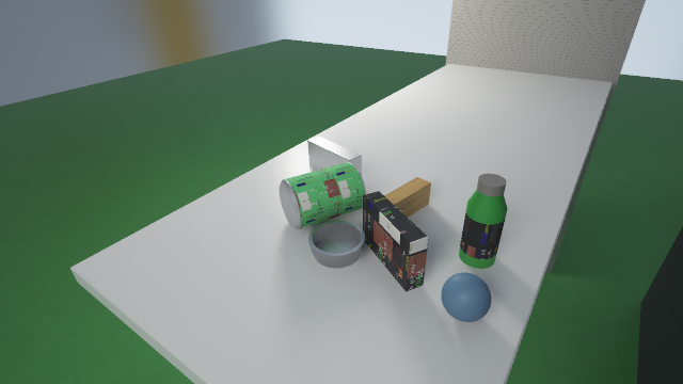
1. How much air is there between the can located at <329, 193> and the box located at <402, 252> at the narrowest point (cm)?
roughly 4.3 centimeters
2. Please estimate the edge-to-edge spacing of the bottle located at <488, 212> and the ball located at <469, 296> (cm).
roughly 5.3 centimeters
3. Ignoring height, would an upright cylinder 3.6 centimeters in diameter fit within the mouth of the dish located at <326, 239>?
yes
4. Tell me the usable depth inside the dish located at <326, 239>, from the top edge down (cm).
roughly 1.9 centimeters
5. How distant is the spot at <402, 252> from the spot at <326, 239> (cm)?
roughly 13.1 centimeters
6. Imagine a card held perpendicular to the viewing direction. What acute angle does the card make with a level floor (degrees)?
roughly 59 deg
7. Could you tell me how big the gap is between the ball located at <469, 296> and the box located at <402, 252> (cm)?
roughly 3.0 centimeters
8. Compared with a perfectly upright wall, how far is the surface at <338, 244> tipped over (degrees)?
roughly 90 deg
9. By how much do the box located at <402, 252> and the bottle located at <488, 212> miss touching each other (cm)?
roughly 6.9 centimeters
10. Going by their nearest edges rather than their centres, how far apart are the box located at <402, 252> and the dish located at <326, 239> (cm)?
roughly 0.5 centimeters
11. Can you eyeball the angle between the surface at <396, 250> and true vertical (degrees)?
roughly 0 deg
